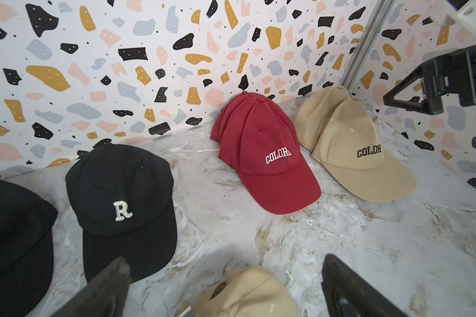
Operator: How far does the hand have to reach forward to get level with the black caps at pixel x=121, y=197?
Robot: 20.4 cm ahead.
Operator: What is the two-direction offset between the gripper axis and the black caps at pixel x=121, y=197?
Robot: You'd move 17.4 cm left and 12.1 cm down.
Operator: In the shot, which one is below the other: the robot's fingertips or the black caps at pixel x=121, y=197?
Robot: The robot's fingertips appear below the black caps at pixel x=121, y=197 in the shot.
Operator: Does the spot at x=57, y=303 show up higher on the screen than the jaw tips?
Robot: No.
